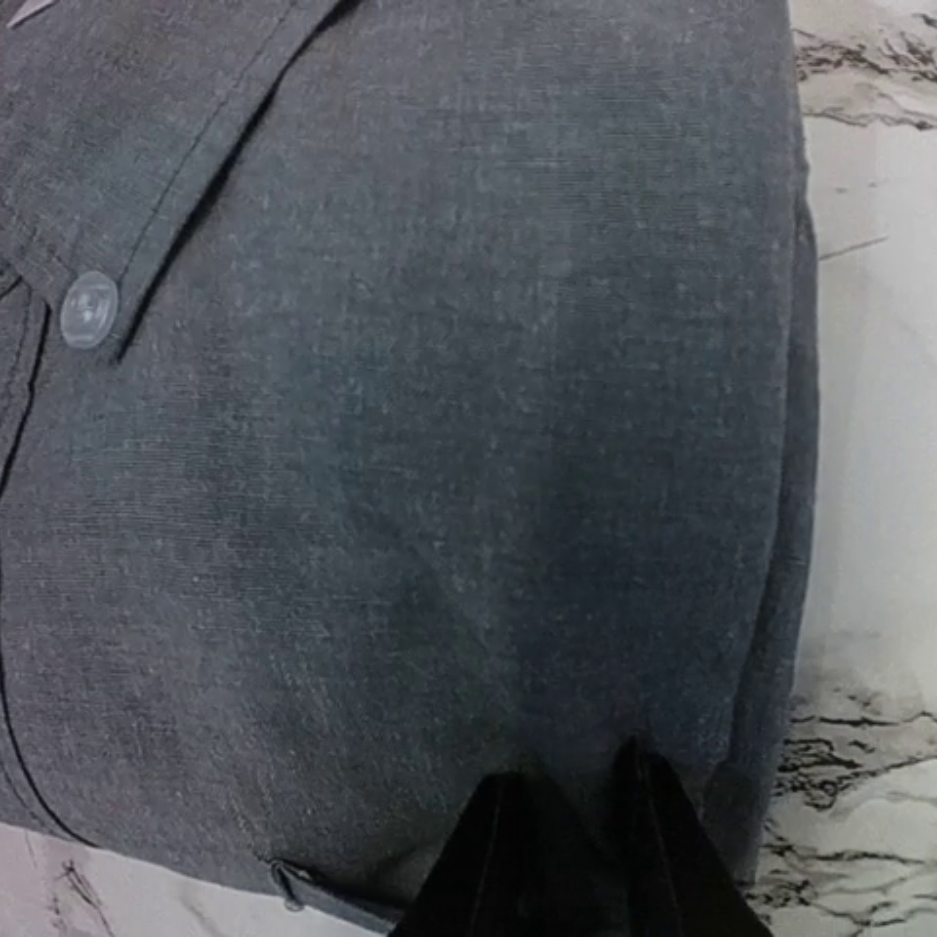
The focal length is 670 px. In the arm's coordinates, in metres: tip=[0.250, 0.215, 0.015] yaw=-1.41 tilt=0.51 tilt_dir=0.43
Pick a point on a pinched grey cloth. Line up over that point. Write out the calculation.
Pinched grey cloth: pixel (385, 326)
Going straight down, the gripper lands at: (568, 803)
Error right in the picture: about -0.030 m
Error up in the picture: about 0.074 m
Picture right, in the arm's axes = (cos(yaw), sin(yaw)) = (cos(-1.41), sin(-1.41)) = (0.160, -0.987)
Picture up, in the arm's axes = (-sin(yaw), cos(yaw)) = (0.987, 0.160)
Move = error right * picture right + error up * picture up = -0.030 * (0.160, -0.987) + 0.074 * (0.987, 0.160) = (0.068, 0.041) m
Goal = tip + move = (0.250, 0.215) + (0.068, 0.041) = (0.318, 0.256) m
Distance to move = sqrt(0.068^2 + 0.041^2) = 0.079 m
Already lined up (within 0.02 m)? 0.079 >= 0.02, so no
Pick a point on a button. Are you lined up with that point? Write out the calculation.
Button: pixel (90, 307)
Going straight down, the gripper lands at: (568, 803)
Error right in the picture: about -0.097 m
Error up in the picture: about 0.085 m
Picture right, in the arm's axes = (cos(yaw), sin(yaw)) = (cos(-1.41), sin(-1.41)) = (0.160, -0.987)
Picture up, in the arm's axes = (-sin(yaw), cos(yaw)) = (0.987, 0.160)
Move = error right * picture right + error up * picture up = -0.097 * (0.160, -0.987) + 0.085 * (0.987, 0.160) = (0.068, 0.109) m
Goal = tip + move = (0.250, 0.215) + (0.068, 0.109) = (0.318, 0.324) m
Distance to move = sqrt(0.068^2 + 0.109^2) = 0.128 m
Lined up (within 0.02 m)? 0.128 >= 0.02, so no
